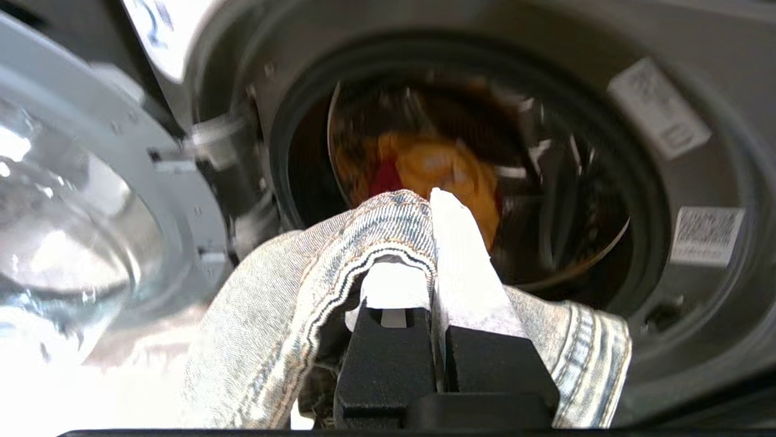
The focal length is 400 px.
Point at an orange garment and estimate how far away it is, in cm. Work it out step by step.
Position in the image: (438, 162)
Edges: (390, 133), (499, 215)
Apparent size = sqrt((499 - 390)^2 + (215 - 133)^2) = 136 px
Actual size: about 27.8 cm
Depth = focal length * actual size / apparent size = 400 * 27.8 / 136 = 81.8 cm
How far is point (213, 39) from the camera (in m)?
0.32
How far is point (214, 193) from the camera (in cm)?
43.7
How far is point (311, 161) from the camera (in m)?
0.53
